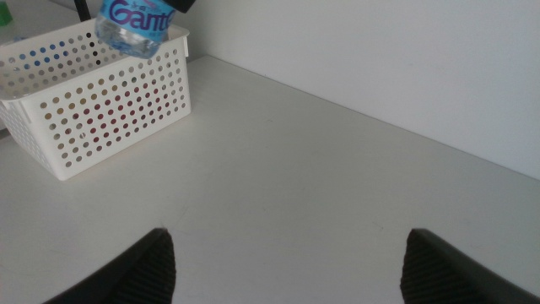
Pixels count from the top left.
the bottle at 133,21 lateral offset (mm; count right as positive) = -136
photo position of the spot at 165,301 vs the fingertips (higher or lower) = lower
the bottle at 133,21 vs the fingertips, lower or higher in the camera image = higher
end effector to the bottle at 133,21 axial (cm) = 28
